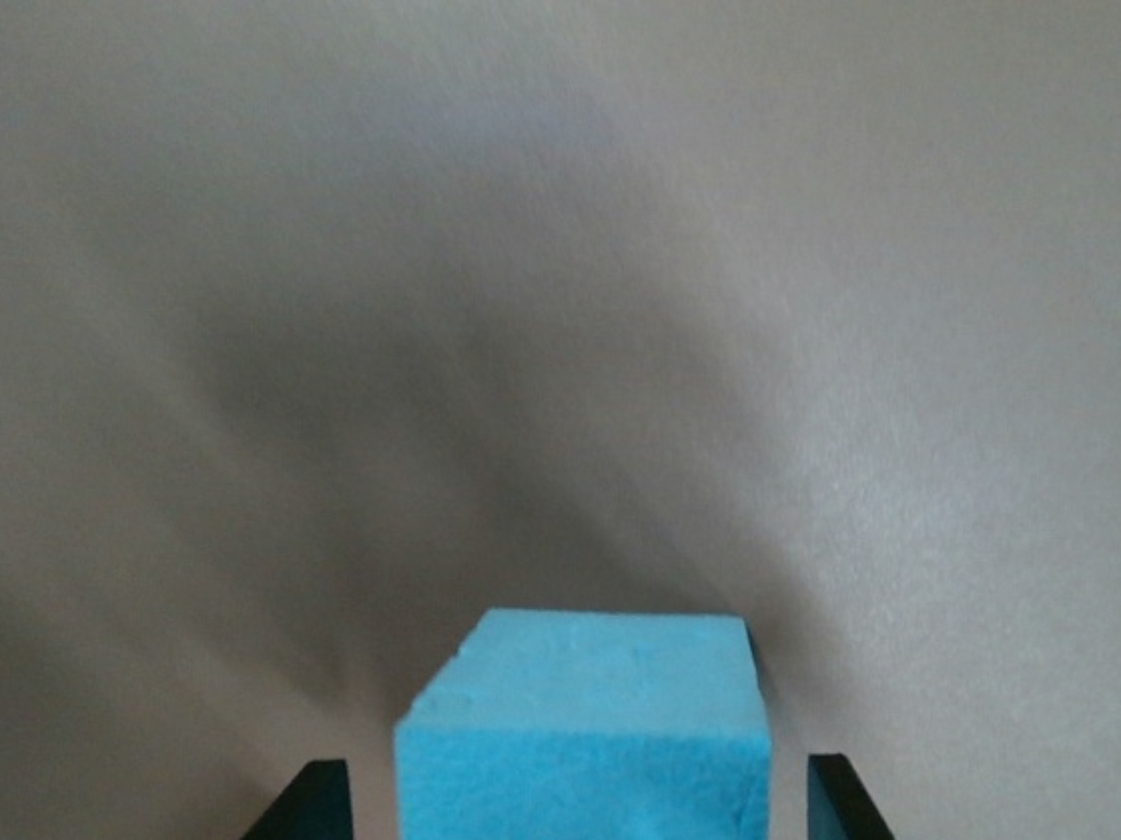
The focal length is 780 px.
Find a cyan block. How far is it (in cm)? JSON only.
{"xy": [584, 752], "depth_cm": 11.4}
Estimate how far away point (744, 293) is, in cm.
16.6
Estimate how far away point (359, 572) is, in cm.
17.9
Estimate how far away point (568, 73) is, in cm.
16.3
